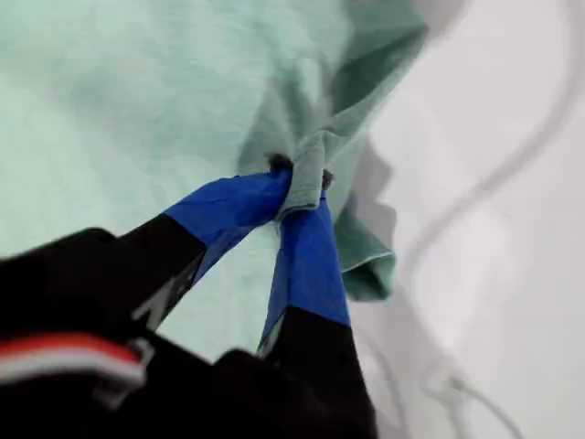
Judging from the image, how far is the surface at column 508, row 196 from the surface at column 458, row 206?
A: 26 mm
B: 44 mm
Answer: A: 26 mm
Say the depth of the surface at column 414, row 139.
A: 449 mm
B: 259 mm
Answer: B: 259 mm
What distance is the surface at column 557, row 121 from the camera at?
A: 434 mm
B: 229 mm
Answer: B: 229 mm
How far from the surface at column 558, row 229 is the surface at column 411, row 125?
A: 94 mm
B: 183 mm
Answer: A: 94 mm
